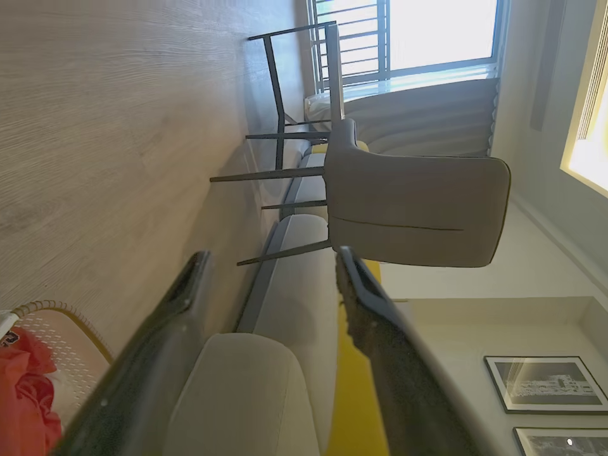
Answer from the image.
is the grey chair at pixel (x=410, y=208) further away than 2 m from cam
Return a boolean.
false
